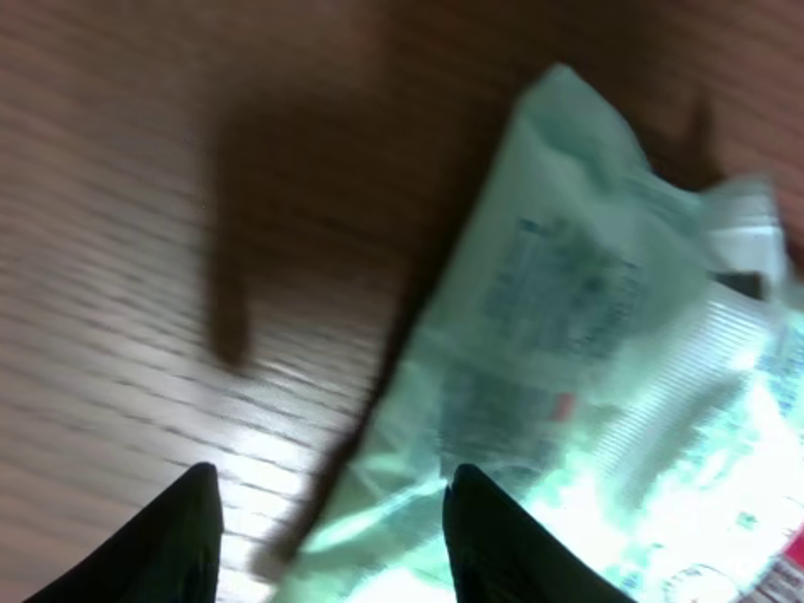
TCP centering move for the pale green wipes pack near column 598, row 377: right: 5 centimetres, up: 2 centimetres
the pale green wipes pack near column 598, row 377 depth: 9 centimetres
